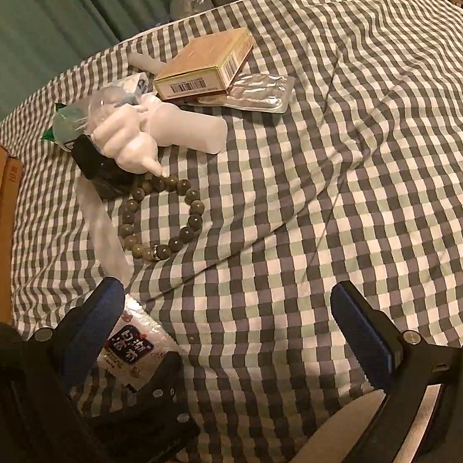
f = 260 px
Hey, how wide's the white BOP tube seen at (171, 124)?
Answer:
3.1 cm
